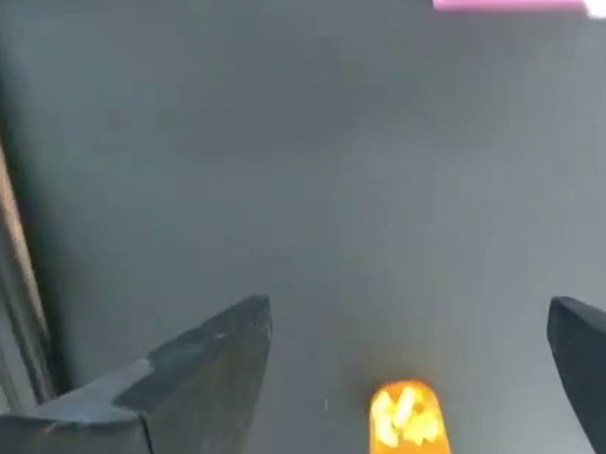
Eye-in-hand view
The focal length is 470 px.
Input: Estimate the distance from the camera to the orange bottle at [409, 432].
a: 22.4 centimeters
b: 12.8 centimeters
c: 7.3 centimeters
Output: a
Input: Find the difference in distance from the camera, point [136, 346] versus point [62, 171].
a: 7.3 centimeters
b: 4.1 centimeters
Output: b
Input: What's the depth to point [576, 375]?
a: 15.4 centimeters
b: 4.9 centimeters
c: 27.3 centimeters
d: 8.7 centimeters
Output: d
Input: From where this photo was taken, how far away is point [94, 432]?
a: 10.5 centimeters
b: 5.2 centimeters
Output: b
